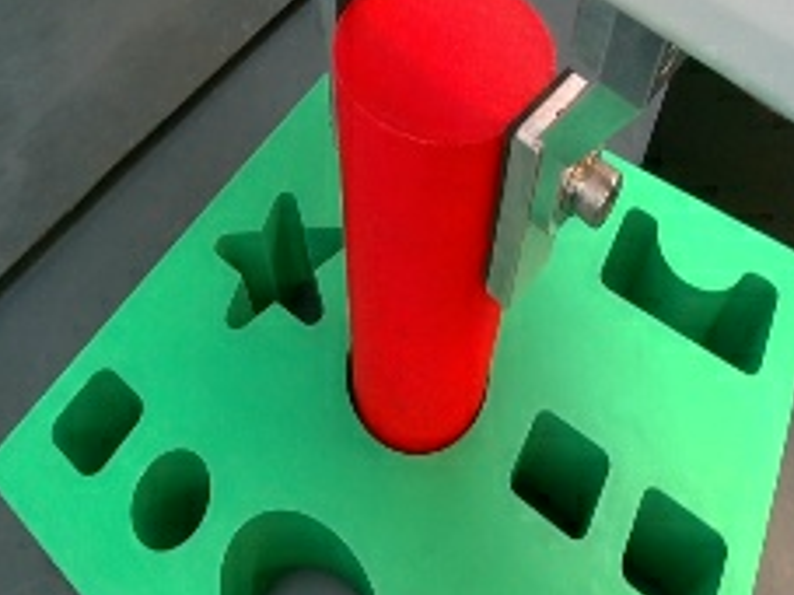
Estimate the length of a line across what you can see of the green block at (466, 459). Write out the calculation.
True span ~ 23.5 cm
Opposite edges: (68, 367), (763, 528)
Apparent span = sqrt((763 - 68)**2 + (528 - 367)**2) = 713 px
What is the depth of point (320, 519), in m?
0.170
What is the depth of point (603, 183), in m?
0.108
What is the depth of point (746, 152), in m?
0.266
